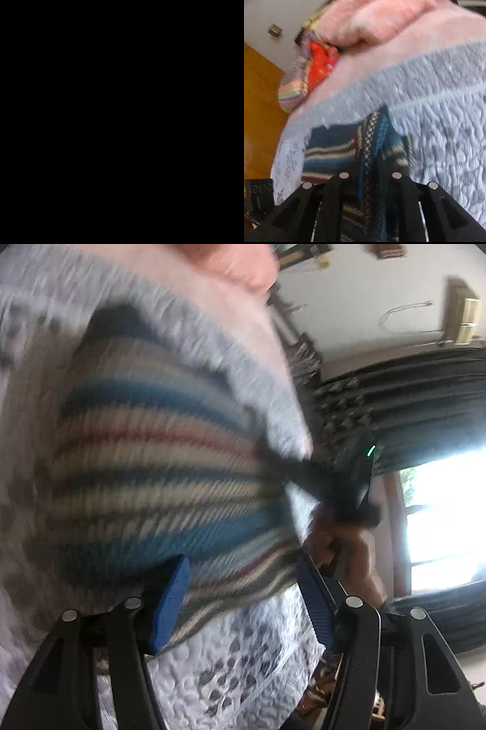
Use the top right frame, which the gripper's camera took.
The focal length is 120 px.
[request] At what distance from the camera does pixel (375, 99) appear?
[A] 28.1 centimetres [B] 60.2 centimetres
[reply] [A] 28.1 centimetres
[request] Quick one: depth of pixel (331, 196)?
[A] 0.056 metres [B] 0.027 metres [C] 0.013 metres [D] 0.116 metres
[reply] [A] 0.056 metres
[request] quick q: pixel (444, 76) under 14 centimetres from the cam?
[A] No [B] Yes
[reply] [A] No
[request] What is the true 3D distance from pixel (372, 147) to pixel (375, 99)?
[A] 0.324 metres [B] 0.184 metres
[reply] [B] 0.184 metres
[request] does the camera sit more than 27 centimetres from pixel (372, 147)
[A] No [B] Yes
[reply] [A] No
